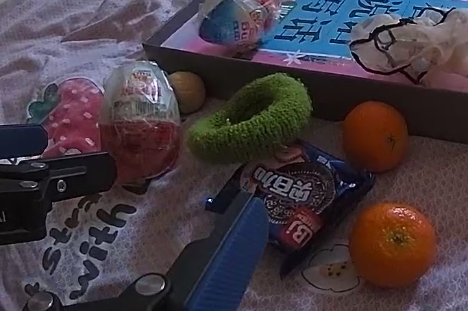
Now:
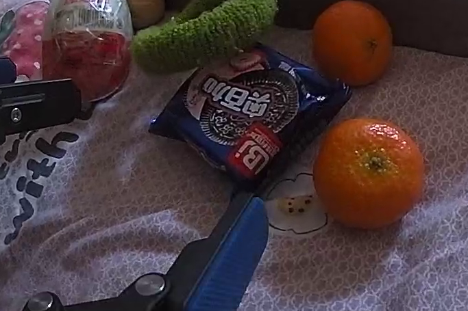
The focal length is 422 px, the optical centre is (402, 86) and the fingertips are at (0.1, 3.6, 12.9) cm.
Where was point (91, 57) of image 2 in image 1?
[148, 143]
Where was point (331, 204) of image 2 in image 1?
[362, 268]
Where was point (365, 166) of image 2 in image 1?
[390, 241]
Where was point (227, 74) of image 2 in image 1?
[273, 164]
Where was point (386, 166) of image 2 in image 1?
[406, 240]
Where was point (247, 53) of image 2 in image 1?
[290, 148]
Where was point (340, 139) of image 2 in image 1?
[371, 221]
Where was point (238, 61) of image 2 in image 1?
[282, 154]
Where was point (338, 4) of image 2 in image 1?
[363, 105]
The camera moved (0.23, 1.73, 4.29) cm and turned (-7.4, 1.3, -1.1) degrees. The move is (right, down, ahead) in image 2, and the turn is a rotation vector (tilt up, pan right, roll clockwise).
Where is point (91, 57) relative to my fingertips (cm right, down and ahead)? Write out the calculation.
In image 1: (148, 143)
Lens distortion: too large to triangulate
Estimated depth ≈ 16.7 cm
Right of the camera ≈ -15.4 cm
Down from the camera ≈ -1.4 cm
From the fingertips = (right, down, depth) − fingertips = (-15.4, -1.4, 16.7) − (0.1, 3.6, 12.9) = (-15.5, -5.0, 3.8) cm
Between the fingers? no
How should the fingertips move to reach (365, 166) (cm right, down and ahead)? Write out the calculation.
In image 1: (390, 241)
Lens distortion: too large to triangulate
Estimated depth ≈ 13.9 cm
Right of the camera = (x − centre x) × depth ÷ focal length = (365 − 402) × 13.9 ÷ 422 = -1.2 cm
Down from the camera = (y − centre y) × depth ÷ focal length = (166 − 86) × 13.9 ÷ 422 = 2.6 cm
From the fingertips = (right, down, depth) − fingertips = (-1.2, 2.6, 13.9) − (0.1, 3.6, 12.9) = (-1.3, -1.0, 1.0) cm
Between the fingers? maybe
